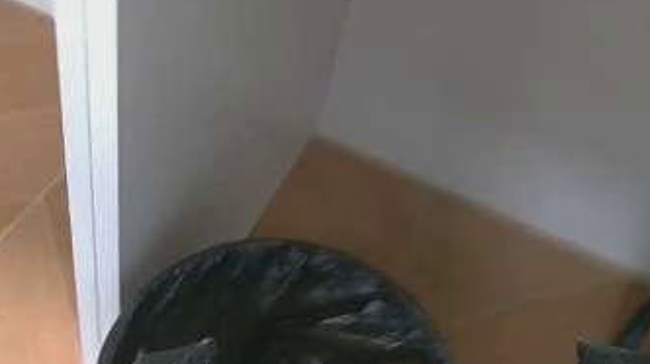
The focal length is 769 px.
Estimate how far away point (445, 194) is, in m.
1.099
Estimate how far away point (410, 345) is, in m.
0.594
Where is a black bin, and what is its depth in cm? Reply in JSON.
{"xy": [285, 335], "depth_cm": 66.0}
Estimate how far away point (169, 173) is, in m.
0.575
